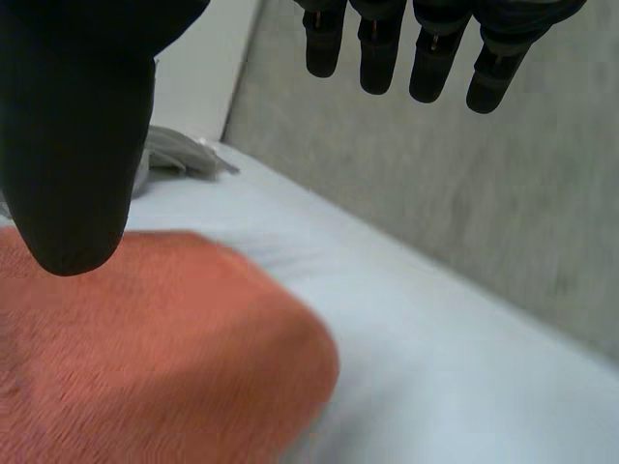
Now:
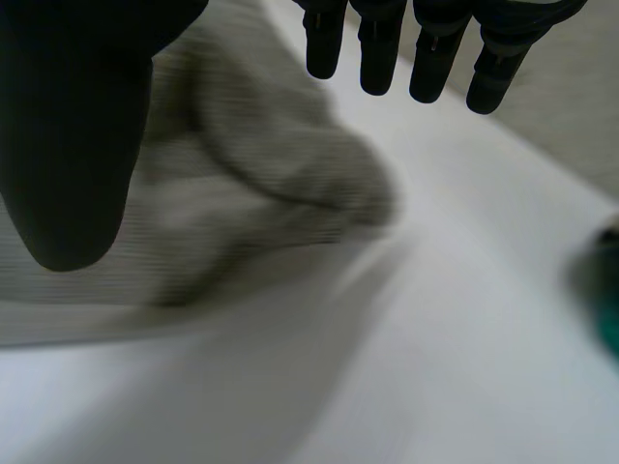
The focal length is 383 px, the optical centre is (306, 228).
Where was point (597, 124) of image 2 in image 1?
out of view
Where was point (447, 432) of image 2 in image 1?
out of view
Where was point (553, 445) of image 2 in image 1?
out of view
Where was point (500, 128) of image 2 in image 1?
[550, 337]
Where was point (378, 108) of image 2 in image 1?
[421, 344]
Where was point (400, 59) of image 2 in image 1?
[425, 261]
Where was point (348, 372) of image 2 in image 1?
out of view
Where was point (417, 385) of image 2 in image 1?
out of view
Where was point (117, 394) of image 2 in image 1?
out of view
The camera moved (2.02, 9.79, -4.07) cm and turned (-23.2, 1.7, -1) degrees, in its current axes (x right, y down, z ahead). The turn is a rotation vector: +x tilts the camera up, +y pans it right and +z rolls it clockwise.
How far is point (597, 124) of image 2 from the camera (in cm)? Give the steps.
Same point in image 1: out of view, so can't triangulate
Estimated depth ≈ 56.5 cm
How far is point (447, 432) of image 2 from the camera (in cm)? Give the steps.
Same point in image 1: out of view, so can't triangulate
Estimated depth ≈ 18.7 cm
